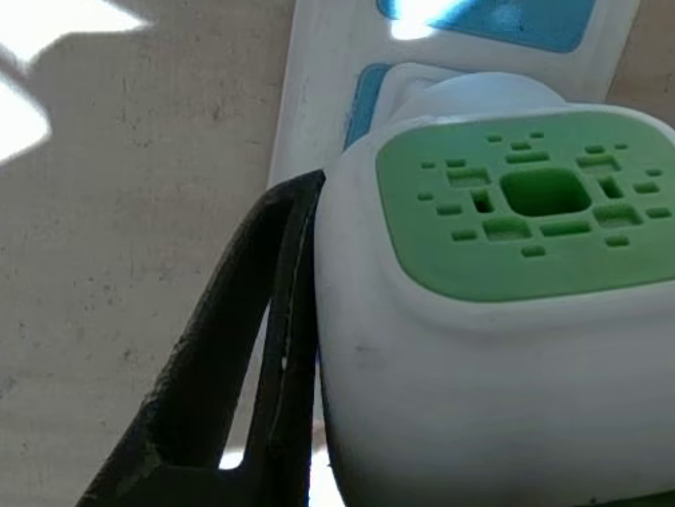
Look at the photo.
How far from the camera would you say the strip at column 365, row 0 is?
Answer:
Somewhere near 163 mm.
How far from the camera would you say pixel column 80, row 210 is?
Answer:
Somewhere near 184 mm.
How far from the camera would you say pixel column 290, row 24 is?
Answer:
Somewhere near 166 mm.
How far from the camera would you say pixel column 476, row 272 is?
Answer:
Somewhere near 83 mm.
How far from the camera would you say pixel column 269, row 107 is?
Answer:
Somewhere near 175 mm.
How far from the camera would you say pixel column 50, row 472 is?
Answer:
Somewhere near 222 mm.
